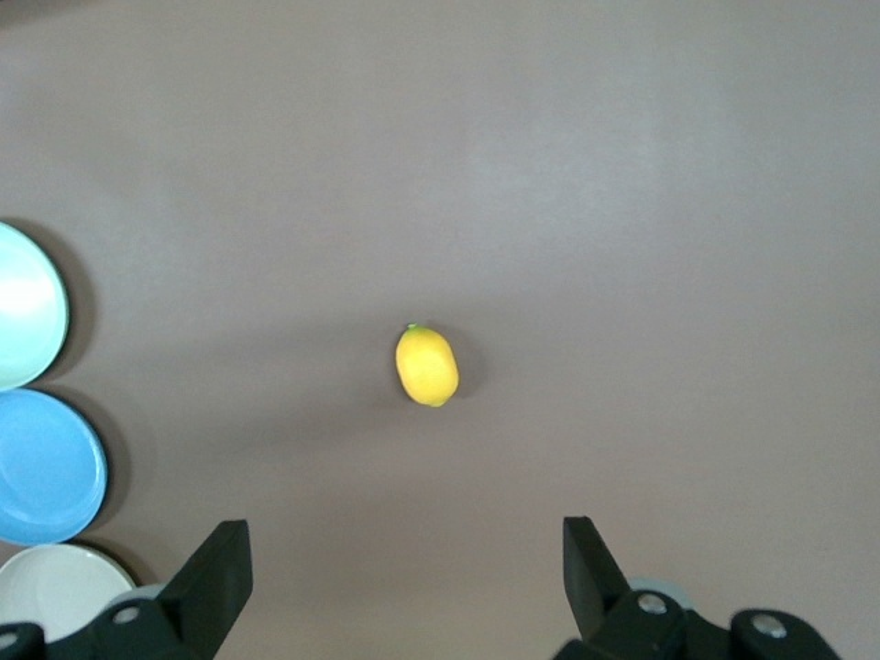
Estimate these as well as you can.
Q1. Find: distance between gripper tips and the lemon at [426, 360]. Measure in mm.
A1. approximately 388mm

